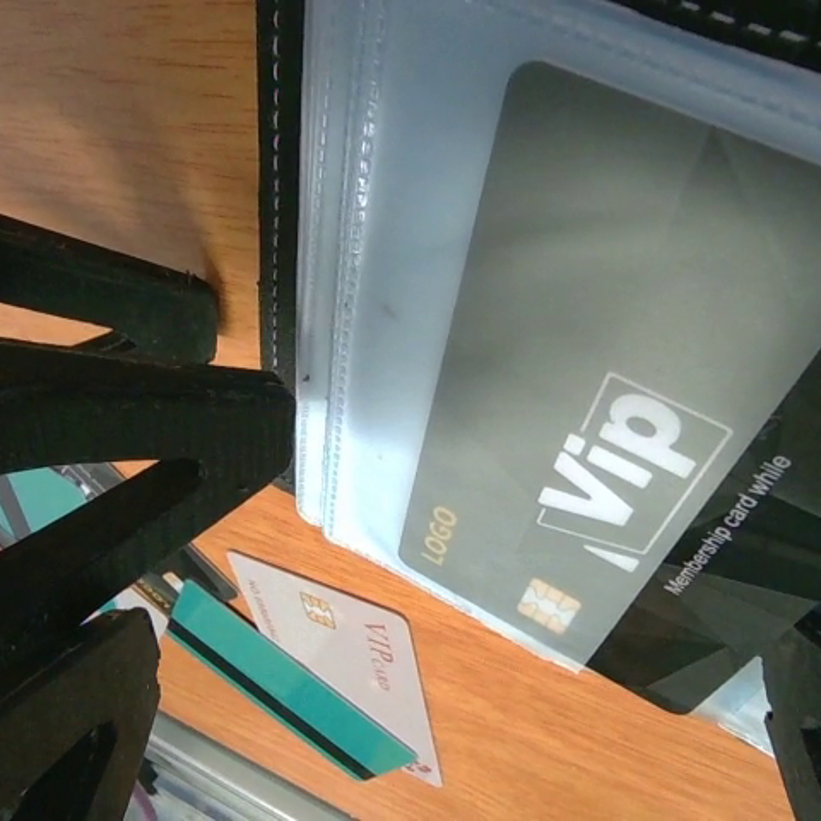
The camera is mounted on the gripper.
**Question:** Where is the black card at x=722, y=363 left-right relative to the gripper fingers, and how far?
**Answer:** right 2.7 centimetres

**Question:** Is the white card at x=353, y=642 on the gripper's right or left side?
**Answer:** left

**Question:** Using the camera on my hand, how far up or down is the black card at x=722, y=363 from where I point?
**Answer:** up 4.6 centimetres

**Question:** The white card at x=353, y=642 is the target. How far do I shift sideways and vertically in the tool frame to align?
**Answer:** left 2.6 centimetres and down 5.6 centimetres

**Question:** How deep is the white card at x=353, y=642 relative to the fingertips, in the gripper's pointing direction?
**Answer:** around 5.5 centimetres

